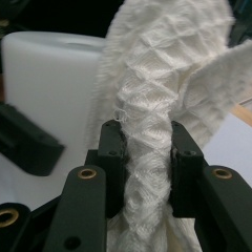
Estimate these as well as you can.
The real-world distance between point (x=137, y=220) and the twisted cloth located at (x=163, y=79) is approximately 5.6 cm.
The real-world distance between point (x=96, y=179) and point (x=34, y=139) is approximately 4.7 cm.
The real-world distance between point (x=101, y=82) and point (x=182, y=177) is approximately 5.7 cm.
